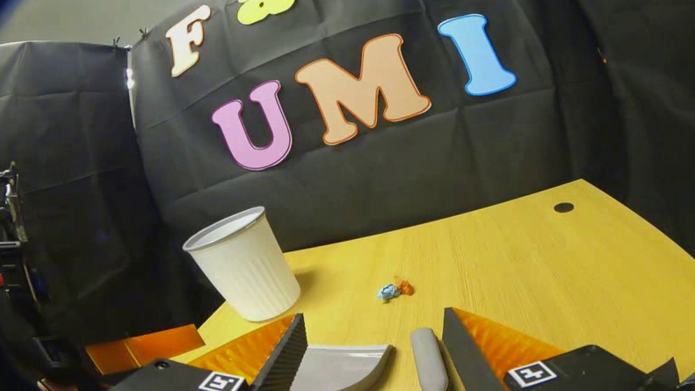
The estimated depth of pixel <500, 243> from the camera is 632 mm.
The distance from the camera to the small grey broom at <432, 385> is 273 mm.
Comparing the bin at <243, 264> and the dustpan at <334, 374>, the smaller distance from the camera belongs to the dustpan.
The depth at pixel <366, 36> is 824 mm.
